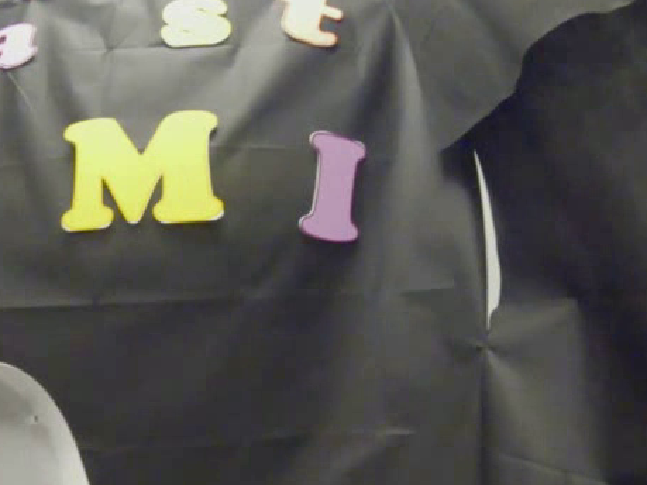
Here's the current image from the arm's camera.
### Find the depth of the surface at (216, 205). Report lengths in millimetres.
around 1101 millimetres

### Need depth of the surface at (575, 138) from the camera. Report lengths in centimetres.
around 74.2 centimetres

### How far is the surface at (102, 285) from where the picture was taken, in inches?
around 39.9 inches

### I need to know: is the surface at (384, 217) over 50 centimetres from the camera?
yes

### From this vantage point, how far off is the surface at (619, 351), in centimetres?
around 65.7 centimetres

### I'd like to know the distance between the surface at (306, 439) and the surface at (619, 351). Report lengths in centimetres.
around 82.2 centimetres

